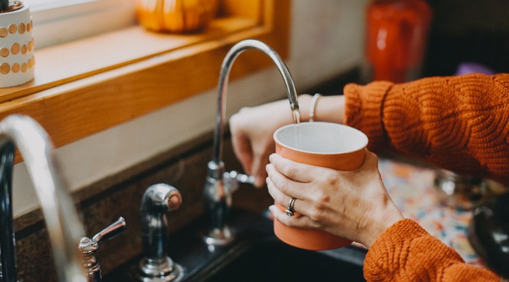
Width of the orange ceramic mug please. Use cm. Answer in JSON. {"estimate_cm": 8.0}
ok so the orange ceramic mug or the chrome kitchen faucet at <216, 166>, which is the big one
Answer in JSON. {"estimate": "chrome kitchen faucet"}
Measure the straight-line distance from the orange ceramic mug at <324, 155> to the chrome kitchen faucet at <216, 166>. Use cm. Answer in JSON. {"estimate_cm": 19.1}
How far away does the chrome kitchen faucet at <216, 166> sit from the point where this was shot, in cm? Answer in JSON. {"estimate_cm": 95.5}
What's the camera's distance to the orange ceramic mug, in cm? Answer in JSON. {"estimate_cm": 79.7}
